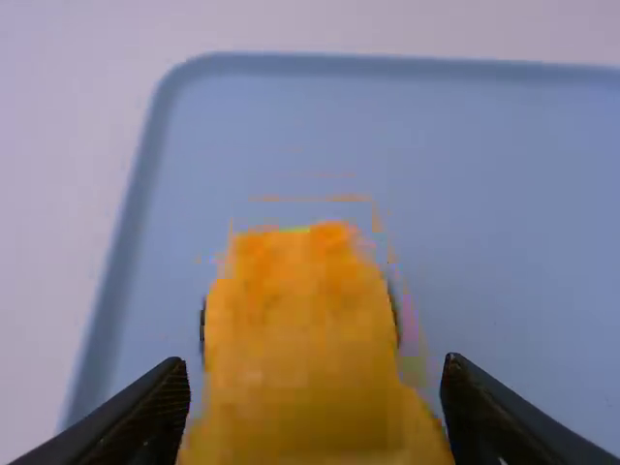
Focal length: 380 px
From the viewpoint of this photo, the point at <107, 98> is 8 inches away.
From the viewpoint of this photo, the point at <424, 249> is 6 inches away.
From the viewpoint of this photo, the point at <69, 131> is 8 inches away.
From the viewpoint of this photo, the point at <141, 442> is 3 inches away.
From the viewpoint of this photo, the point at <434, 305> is 6 inches away.
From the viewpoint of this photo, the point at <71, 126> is 8 inches away.
